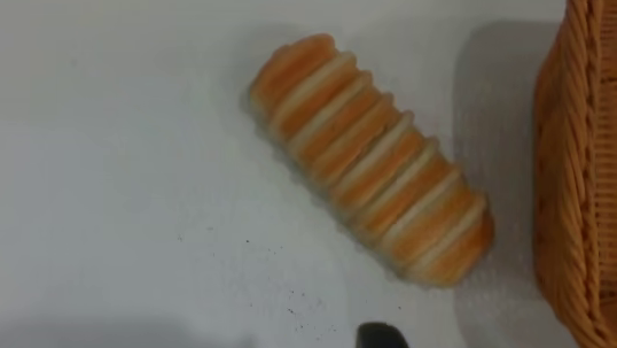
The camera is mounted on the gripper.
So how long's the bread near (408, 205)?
13.3 centimeters.
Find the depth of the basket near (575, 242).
28.1 centimeters.
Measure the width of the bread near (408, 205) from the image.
5.2 centimeters.
